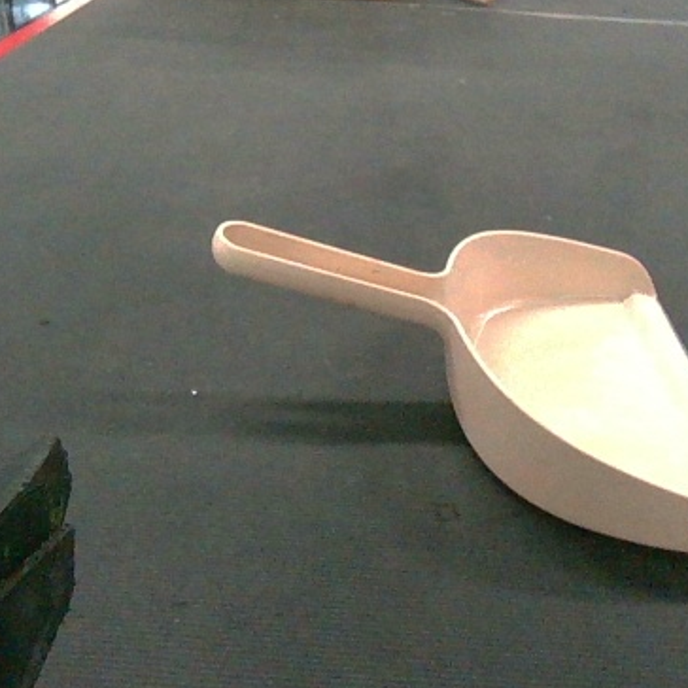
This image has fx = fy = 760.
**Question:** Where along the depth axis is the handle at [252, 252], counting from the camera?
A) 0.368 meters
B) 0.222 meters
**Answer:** A

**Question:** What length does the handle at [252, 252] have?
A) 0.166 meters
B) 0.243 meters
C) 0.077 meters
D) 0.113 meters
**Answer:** D

